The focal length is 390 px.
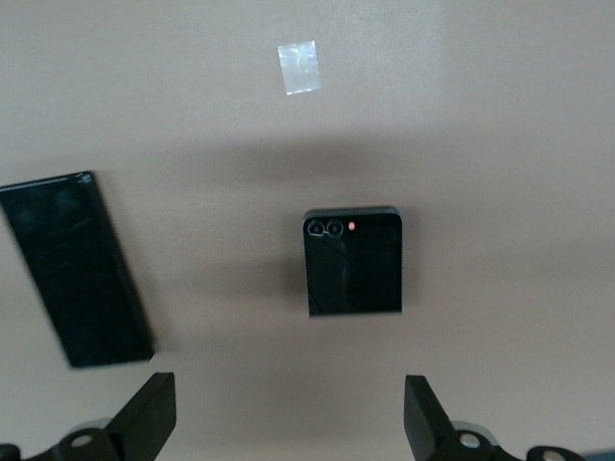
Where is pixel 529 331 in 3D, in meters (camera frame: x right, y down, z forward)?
(0.184, 0.084, 0.316)

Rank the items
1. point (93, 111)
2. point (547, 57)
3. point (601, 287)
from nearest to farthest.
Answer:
1. point (547, 57)
2. point (93, 111)
3. point (601, 287)

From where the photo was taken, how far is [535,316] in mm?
311

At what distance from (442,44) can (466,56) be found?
18mm

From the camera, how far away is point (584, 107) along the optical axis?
0.260m

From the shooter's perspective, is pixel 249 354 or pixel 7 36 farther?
pixel 249 354

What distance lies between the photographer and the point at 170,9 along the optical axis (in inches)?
9.82

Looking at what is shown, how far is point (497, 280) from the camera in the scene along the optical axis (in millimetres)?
302

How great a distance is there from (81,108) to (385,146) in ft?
0.694

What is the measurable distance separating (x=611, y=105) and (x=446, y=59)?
11.8 centimetres

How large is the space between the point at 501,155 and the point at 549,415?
0.245 metres

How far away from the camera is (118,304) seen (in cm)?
31.0

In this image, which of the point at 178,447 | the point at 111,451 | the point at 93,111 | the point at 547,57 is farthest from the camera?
the point at 178,447

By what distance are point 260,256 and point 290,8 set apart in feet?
0.564

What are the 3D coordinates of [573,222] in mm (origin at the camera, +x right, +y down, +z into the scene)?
(199, -6, 285)

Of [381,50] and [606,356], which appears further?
[606,356]

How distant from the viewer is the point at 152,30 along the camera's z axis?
254mm

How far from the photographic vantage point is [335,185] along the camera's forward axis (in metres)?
0.283

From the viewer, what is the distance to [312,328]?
321mm

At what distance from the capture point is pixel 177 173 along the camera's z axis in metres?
0.283

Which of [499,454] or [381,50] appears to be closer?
[499,454]

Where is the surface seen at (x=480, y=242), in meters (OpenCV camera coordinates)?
(0.132, 0.009, 0.293)

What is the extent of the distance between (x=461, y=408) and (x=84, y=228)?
1.143 ft
